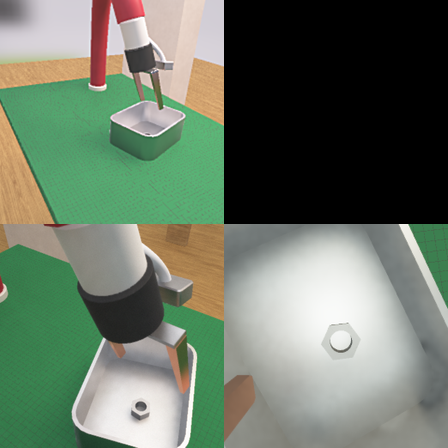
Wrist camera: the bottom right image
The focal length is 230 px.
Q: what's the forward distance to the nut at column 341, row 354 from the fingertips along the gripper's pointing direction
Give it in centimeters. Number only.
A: 10.7
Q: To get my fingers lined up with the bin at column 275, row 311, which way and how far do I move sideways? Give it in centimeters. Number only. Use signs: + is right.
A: -9.6
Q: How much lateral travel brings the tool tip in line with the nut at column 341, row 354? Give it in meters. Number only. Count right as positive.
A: -0.032
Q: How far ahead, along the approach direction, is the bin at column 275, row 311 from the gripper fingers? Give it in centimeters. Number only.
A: 12.3
